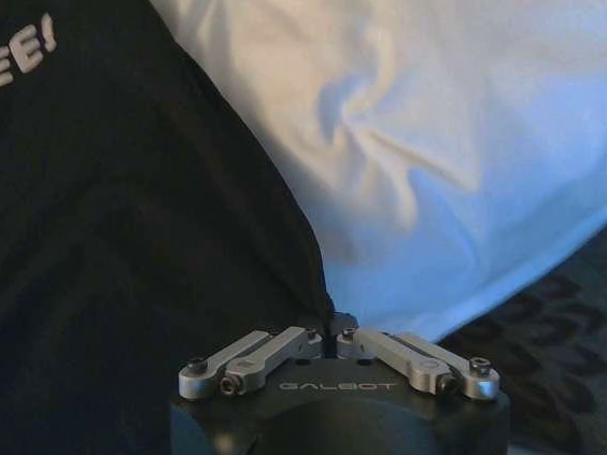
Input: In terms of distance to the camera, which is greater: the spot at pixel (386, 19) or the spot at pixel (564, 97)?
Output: the spot at pixel (386, 19)
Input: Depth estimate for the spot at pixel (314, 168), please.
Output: 0.276 metres
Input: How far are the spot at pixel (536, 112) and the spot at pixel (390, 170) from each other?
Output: 0.090 metres
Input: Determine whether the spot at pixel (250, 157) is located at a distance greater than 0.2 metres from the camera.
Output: yes
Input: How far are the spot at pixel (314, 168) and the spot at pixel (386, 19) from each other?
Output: 0.111 metres
